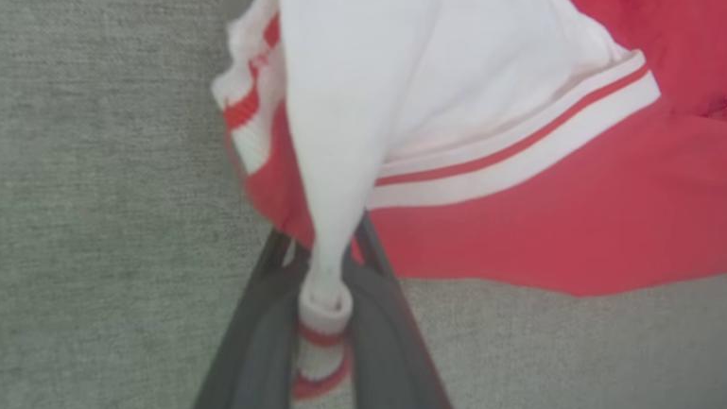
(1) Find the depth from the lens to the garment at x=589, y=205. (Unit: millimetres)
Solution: ~179 mm
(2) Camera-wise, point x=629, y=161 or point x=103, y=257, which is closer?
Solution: point x=103, y=257
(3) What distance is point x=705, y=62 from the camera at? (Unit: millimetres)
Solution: ~196 mm
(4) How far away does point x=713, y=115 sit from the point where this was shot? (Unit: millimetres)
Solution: ~200 mm
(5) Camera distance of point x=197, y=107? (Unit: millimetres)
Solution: ~122 mm
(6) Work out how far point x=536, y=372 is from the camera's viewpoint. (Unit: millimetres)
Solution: ~189 mm
